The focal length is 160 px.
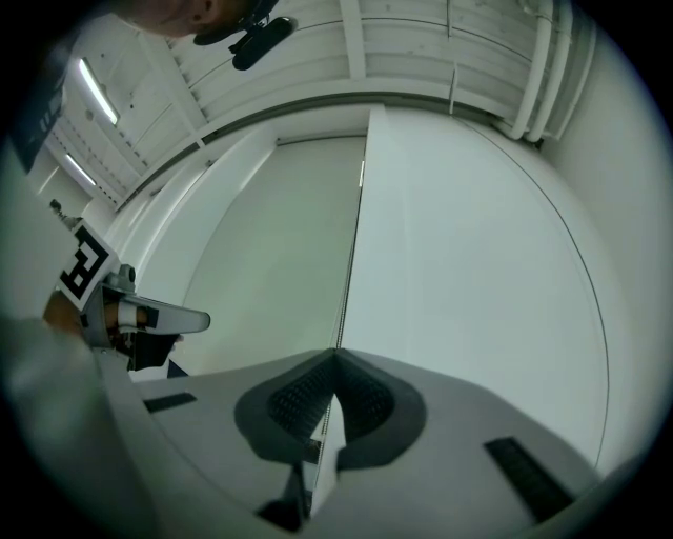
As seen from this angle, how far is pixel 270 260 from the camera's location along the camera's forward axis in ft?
1.848

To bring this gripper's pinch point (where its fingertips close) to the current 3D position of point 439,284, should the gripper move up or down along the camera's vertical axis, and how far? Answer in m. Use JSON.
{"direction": "up", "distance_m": 0.032}

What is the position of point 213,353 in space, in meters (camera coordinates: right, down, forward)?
(-0.436, 0.287, 0.434)

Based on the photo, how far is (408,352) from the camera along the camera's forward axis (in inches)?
7.45

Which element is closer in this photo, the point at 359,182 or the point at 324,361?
the point at 324,361

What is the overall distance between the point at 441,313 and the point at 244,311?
21.90 inches

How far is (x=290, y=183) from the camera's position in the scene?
2.514ft

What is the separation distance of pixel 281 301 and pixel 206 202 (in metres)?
0.661

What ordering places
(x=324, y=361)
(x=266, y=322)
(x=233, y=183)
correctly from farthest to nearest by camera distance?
(x=233, y=183) > (x=266, y=322) > (x=324, y=361)

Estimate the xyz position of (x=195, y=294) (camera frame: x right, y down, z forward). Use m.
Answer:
(-0.635, 0.101, 0.556)

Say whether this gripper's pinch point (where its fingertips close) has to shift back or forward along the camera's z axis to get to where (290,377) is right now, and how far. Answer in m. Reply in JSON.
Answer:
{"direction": "back", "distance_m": 0.040}

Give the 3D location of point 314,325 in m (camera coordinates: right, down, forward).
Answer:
(-0.068, 0.158, 0.444)

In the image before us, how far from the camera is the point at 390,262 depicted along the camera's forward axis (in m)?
0.250

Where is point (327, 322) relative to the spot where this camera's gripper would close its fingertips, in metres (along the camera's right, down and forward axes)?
(-0.024, 0.095, 0.338)

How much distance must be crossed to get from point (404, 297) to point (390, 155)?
44.2cm

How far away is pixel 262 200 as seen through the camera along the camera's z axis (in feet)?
2.421

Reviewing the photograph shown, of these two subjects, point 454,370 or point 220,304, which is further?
point 220,304

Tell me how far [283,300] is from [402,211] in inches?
16.57

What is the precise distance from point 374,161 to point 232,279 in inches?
25.35

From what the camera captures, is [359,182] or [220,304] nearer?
[220,304]

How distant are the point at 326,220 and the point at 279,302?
0.359 meters

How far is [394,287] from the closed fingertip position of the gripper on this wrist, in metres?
0.158

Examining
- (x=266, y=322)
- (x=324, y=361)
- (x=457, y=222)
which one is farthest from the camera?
(x=266, y=322)

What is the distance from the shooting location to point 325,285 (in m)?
0.495

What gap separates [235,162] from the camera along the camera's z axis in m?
0.726

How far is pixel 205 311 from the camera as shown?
1.676 feet

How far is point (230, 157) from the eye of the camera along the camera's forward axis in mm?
689
